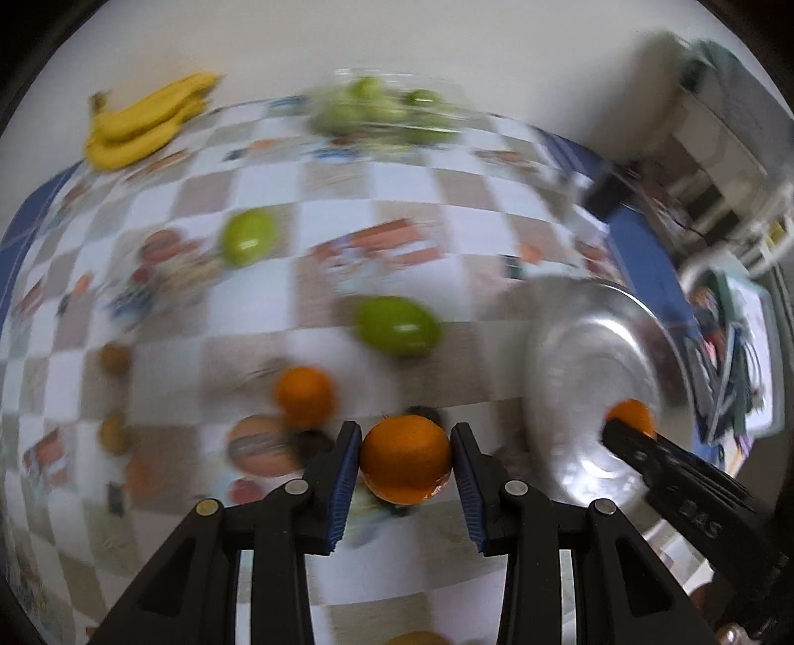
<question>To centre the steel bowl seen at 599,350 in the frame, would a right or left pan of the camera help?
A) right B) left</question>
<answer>A</answer>
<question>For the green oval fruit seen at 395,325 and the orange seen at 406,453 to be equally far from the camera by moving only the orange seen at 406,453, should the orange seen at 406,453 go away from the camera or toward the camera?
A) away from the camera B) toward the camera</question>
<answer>A</answer>
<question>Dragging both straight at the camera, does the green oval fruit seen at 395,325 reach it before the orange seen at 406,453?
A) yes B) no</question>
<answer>B</answer>
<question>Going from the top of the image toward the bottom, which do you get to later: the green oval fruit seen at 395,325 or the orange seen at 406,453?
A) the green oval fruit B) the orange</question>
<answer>B</answer>
